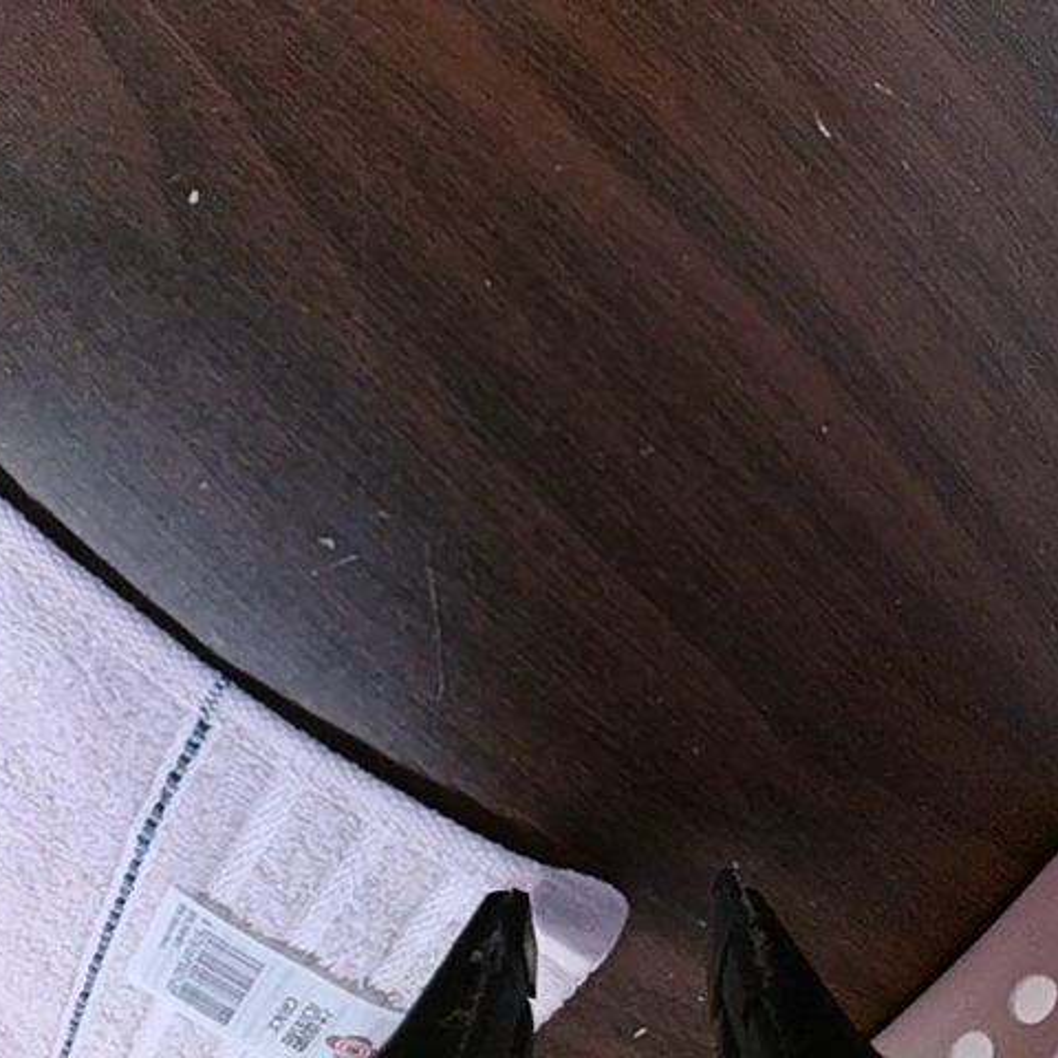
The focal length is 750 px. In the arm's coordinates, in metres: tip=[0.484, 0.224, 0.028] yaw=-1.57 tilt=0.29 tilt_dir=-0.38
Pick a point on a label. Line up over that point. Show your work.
Label: at (236, 986)
Spot straight below the gripper: (615, 875)
Offset right in the image ~ -0.068 m
Offset up in the image ~ -0.027 m
Image right, in the arm's axes = (cos(yaw), sin(yaw)) = (cos(-1.57), sin(-1.57)) = (0.001, -1.000)
Image up, in the arm's axes = (-sin(yaw), cos(yaw)) = (1.000, 0.001)
Move = offset right * image right + offset up * image up = -0.068 * (0.001, -1.000) + (-0.027) * (1.000, 0.001) = (-0.027, 0.068) m
Goal = tip + move = (0.484, 0.224) + (-0.027, 0.068) = (0.457, 0.292) m
Distance to move = sqrt((-0.027)**2 + 0.068**2) = 0.073 m
Lined up before the move (within 0.02 m)? 0.073 >= 0.02, so no
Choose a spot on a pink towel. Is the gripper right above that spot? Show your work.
Pink towel: at (95, 787)
Spot straight below the gripper: (615, 875)
Offset right in the image ~ -0.083 m
Offset up in the image ~ 0.014 m
Image right, in the arm's axes = (cos(yaw), sin(yaw)) = (cos(-1.57), sin(-1.57)) = (0.001, -1.000)
Image up, in the arm's axes = (-sin(yaw), cos(yaw)) = (1.000, 0.001)
Move = offset right * image right + offset up * image up = -0.083 * (0.001, -1.000) + 0.014 * (1.000, 0.001) = (0.014, 0.083) m
Goal = tip + move = (0.484, 0.224) + (0.014, 0.083) = (0.498, 0.307) m
Distance to move = sqrt(0.014**2 + 0.083**2) = 0.084 m
Lined up (within 0.02 m)? 0.084 >= 0.02, so no
